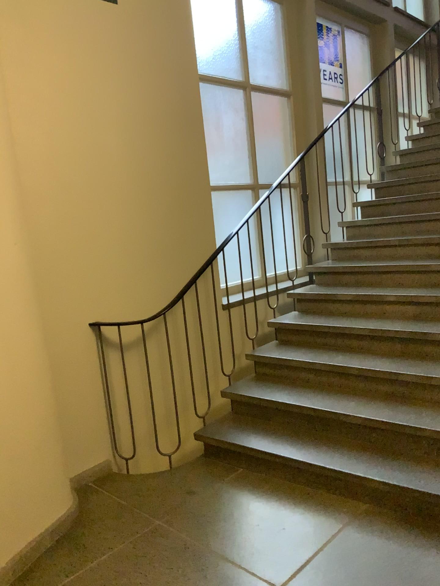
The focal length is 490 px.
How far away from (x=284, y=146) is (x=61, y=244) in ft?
8.94

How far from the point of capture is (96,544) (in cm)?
221

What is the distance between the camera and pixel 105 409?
116 inches

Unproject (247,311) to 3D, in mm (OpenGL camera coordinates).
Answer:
(222, -193, -3807)

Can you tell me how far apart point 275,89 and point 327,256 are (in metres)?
1.63

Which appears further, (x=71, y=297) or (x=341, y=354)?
(x=341, y=354)

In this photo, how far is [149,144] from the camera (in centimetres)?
316

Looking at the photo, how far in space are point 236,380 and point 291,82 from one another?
2873 mm

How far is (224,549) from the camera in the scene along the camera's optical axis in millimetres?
2090

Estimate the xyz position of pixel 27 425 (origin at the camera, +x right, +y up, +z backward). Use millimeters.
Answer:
(-866, -630, -2207)

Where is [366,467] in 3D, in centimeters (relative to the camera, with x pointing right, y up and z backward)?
(72, -88, -238)

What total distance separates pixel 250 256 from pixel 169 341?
113cm

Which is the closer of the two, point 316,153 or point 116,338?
point 116,338

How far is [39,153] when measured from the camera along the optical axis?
8.55 feet

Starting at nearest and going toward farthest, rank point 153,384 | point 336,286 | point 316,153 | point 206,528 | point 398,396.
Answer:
point 206,528 → point 398,396 → point 153,384 → point 336,286 → point 316,153

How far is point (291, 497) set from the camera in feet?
8.01

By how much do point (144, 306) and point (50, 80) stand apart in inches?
55.8

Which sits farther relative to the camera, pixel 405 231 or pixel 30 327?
pixel 405 231

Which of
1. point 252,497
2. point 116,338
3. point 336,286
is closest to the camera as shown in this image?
point 252,497

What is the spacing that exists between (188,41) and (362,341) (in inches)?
93.3

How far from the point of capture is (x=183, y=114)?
3391 mm

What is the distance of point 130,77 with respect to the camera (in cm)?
304

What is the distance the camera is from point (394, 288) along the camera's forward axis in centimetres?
358
